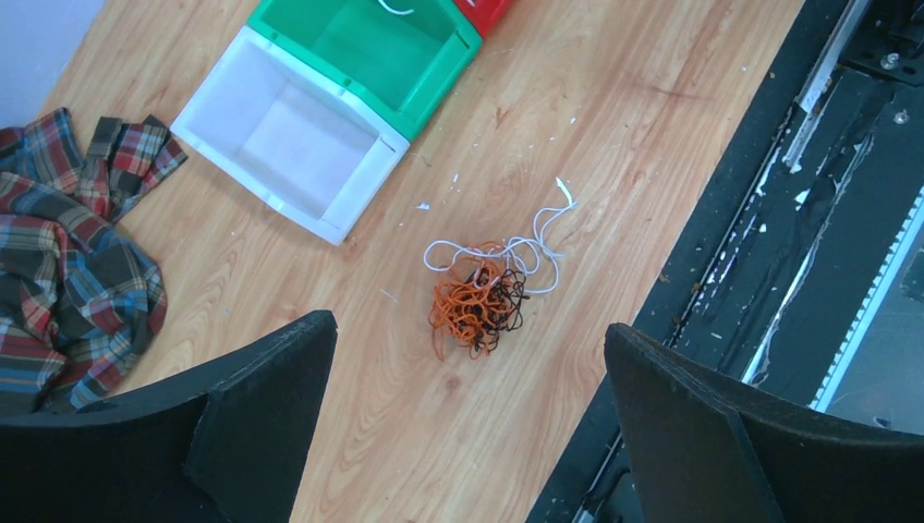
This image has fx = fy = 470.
Left or right: which direction should I push the white plastic bin at (270, 120) to close its gap with the photo's centre line?
right
Which way should a virtual pan shift the view, right or left, so that the white plastic bin at (270, 120) drifts toward the edge?
right
